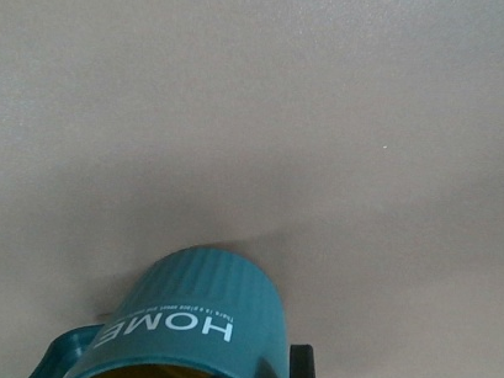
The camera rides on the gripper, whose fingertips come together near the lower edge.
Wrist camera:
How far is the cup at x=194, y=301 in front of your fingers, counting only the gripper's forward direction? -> 5 millimeters
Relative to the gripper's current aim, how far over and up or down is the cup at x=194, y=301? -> 24 millimeters to the left / 23 millimeters up
